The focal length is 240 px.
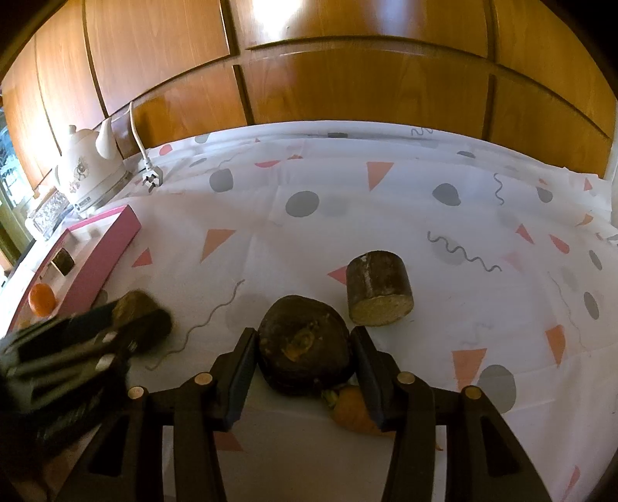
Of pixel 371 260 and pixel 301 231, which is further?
pixel 301 231

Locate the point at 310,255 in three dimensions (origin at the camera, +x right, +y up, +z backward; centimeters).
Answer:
(0.5, 0.9, -16.5)

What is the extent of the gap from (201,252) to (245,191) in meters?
0.09

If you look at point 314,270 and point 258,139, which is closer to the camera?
point 314,270

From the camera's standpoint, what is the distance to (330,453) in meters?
0.08

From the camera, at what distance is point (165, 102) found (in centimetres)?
30.9

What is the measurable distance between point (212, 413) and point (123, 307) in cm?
10.3

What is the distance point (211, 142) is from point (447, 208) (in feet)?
1.15

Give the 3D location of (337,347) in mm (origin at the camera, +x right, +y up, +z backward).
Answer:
(14, -33, -96)

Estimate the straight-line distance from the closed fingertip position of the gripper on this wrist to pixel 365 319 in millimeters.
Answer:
34

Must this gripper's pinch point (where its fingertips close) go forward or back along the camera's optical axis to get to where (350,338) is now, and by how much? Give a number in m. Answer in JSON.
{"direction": "back", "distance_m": 0.024}

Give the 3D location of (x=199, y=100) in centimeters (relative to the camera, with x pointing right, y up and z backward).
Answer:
(-18.1, 29.4, -30.7)

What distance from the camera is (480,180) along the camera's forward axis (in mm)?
175

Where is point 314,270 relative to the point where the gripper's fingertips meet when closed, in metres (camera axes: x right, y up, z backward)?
(0.006, 0.035, -0.027)

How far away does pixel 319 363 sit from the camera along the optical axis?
9.3cm

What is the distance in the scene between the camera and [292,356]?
0.314 feet

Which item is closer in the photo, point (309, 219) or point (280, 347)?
point (280, 347)

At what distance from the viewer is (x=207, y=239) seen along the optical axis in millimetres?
189

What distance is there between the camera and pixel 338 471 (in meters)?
0.08

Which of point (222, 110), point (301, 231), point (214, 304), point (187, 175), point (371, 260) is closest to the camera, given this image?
point (371, 260)

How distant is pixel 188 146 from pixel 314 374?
40.9 cm

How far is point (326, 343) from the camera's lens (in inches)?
3.77

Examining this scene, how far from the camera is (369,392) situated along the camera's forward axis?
0.259 feet

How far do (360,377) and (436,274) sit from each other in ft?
0.30

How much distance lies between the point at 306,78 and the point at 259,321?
1.097 ft

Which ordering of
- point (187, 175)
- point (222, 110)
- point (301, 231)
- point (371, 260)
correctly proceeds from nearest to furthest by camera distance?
1. point (371, 260)
2. point (301, 231)
3. point (187, 175)
4. point (222, 110)

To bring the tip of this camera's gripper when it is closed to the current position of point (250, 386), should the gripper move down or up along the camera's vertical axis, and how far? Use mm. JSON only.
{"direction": "down", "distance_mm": 23}
